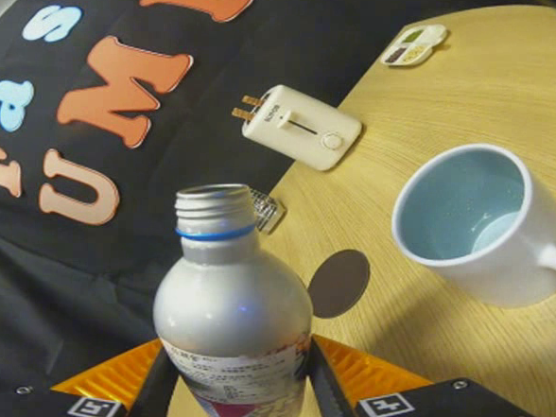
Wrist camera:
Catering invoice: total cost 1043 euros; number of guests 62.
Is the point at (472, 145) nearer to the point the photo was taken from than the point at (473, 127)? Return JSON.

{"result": true}

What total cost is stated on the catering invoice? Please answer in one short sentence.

The total cost stated on the invoice is 1043 euros.

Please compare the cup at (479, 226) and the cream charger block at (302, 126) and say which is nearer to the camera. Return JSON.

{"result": "cup"}

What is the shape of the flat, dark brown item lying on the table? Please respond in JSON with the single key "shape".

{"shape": "round"}

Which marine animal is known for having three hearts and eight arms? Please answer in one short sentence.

The octopus is known for having three hearts and eight arms.

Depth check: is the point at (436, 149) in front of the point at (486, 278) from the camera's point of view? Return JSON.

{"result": false}

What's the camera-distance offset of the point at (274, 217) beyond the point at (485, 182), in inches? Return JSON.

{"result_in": 18.2}

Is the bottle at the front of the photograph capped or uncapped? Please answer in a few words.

Uncapped, with its neck open.

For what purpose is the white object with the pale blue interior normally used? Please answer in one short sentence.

It is normally used for drinking beverages such as tea or coffee.

